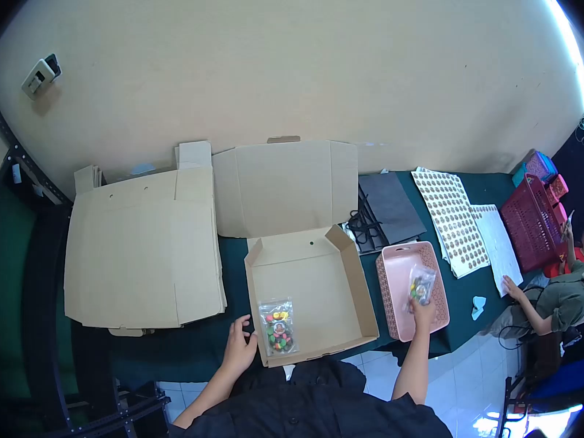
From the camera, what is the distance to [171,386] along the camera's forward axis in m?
0.964

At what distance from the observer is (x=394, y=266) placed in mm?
730

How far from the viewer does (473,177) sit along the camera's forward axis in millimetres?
1057

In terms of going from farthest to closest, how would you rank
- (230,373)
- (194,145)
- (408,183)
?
(408,183)
(194,145)
(230,373)

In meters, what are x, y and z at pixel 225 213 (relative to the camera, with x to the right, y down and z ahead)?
(-0.214, -0.018, 0.702)

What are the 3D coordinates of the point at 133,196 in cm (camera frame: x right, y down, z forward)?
(-42.1, -6.1, 48.2)

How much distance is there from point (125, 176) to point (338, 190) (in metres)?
0.740

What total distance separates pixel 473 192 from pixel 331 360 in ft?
3.869

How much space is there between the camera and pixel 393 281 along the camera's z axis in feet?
2.306

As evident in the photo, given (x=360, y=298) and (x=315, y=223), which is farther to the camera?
(x=315, y=223)

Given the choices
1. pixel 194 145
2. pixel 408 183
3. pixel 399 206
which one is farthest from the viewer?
pixel 408 183

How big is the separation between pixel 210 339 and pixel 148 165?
0.563m

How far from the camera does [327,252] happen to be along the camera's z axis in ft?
2.465

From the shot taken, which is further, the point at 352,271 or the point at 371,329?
the point at 352,271

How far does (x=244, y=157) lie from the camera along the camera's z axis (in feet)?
2.158

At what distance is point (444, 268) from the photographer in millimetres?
719

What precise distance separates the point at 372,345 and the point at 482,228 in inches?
33.82

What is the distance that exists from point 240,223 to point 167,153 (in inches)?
12.80

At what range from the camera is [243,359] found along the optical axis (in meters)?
0.391

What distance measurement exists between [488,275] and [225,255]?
1.160m

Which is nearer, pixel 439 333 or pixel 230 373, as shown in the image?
pixel 230 373

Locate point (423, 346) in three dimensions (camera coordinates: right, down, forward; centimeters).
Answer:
(34.0, 32.8, 43.6)

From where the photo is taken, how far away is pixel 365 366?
118.8 centimetres
